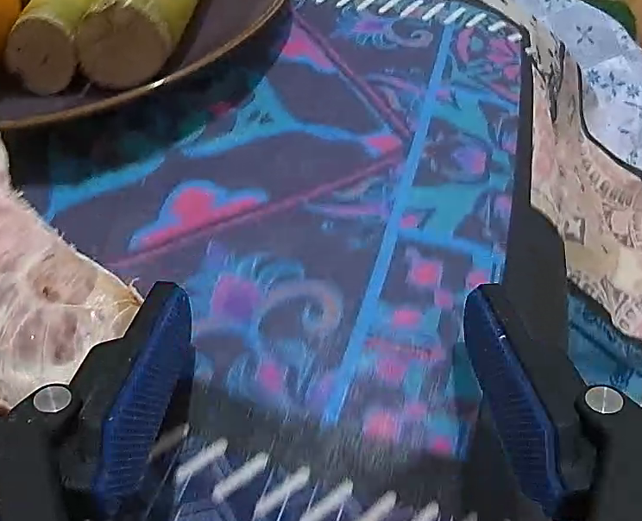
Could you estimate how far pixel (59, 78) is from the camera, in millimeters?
171 millimeters.
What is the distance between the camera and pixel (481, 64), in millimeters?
197 millimeters.
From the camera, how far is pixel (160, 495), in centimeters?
11 centimeters.
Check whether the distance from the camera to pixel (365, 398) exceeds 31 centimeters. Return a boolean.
False
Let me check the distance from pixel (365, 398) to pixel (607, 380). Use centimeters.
24 centimeters.
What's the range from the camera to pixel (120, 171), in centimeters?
17 centimeters.
